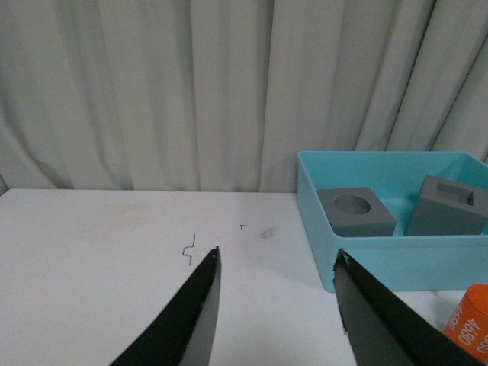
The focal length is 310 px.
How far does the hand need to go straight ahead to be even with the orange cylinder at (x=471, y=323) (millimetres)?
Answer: Approximately 114 mm.
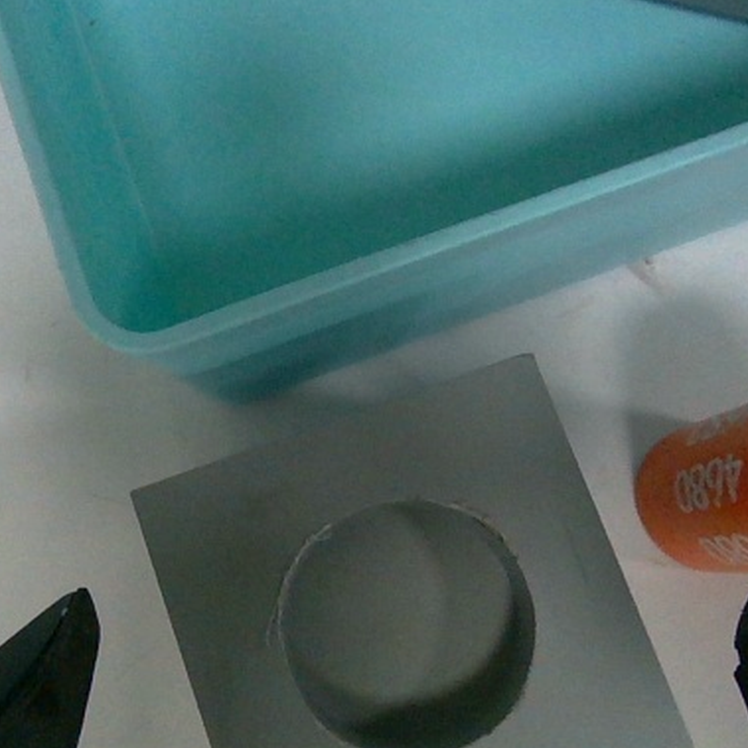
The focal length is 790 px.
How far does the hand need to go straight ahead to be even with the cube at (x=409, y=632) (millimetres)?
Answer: Approximately 46 mm.
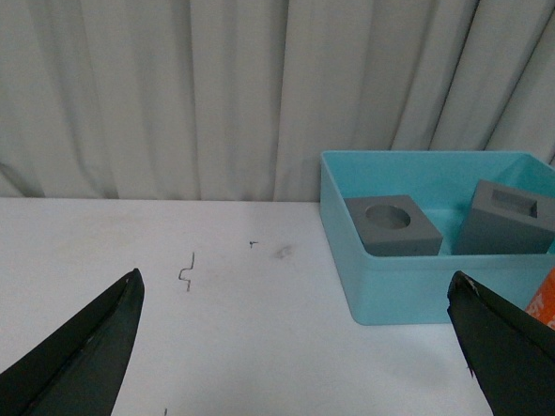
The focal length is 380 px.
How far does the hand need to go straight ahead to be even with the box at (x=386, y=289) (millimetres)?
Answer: Approximately 193 mm.
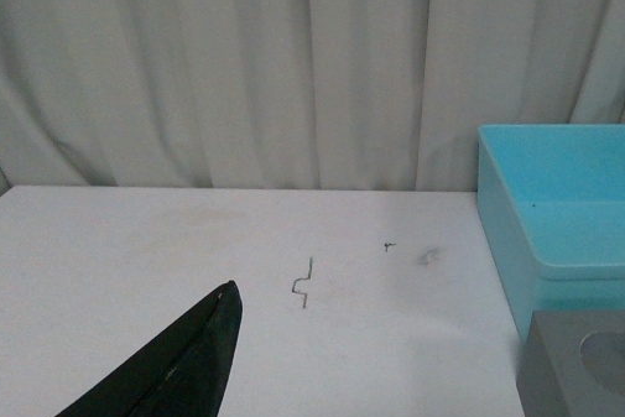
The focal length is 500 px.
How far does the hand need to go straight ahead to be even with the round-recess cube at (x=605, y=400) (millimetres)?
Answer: Approximately 100 mm.
